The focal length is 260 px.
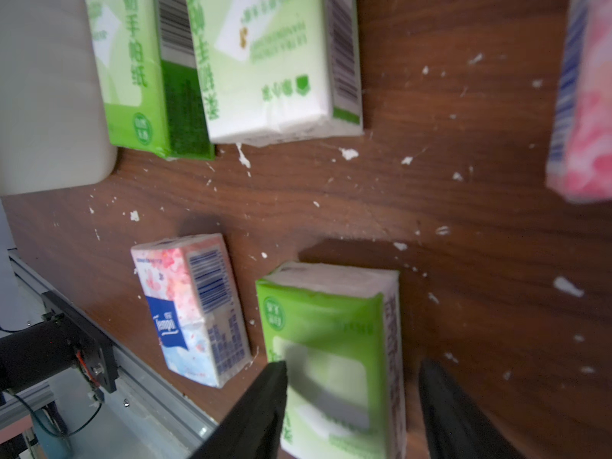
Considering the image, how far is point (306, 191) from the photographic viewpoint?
110mm

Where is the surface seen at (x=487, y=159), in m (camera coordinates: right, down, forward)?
(0.053, -0.019, 0.069)

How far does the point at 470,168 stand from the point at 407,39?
4.2 cm

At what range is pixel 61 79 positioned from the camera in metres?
0.160

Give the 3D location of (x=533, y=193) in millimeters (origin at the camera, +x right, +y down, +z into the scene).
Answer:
(64, -9, 65)

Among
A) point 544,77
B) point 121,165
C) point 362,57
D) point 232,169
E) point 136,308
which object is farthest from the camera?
point 136,308

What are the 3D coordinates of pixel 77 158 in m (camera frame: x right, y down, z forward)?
(-0.141, -0.041, 0.180)

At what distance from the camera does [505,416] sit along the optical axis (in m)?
0.080

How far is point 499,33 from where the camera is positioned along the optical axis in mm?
62

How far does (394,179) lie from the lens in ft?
0.284

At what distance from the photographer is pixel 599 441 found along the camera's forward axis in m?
0.066

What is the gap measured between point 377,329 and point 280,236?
0.064 m

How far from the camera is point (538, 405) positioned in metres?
0.073

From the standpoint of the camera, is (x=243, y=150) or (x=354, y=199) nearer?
(x=354, y=199)

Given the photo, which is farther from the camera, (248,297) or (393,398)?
(248,297)

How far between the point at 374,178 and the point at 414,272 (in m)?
0.035

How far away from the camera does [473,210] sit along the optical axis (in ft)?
0.242

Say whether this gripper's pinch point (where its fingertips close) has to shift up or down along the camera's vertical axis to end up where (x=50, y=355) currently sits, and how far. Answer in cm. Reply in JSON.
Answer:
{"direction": "down", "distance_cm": 9.1}

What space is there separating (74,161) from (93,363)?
0.247m

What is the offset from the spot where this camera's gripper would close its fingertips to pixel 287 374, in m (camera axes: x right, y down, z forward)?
(-0.023, -0.001, 0.005)

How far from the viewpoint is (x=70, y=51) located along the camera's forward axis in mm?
158

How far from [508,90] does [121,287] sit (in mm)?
298

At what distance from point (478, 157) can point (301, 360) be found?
0.085 meters

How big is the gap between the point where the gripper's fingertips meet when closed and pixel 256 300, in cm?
7.1

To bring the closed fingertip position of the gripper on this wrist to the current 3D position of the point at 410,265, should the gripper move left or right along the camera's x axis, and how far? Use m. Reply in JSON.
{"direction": "right", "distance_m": 0.021}

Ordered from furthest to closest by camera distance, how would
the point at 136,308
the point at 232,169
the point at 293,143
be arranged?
the point at 136,308, the point at 232,169, the point at 293,143

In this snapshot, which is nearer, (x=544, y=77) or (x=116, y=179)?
(x=544, y=77)
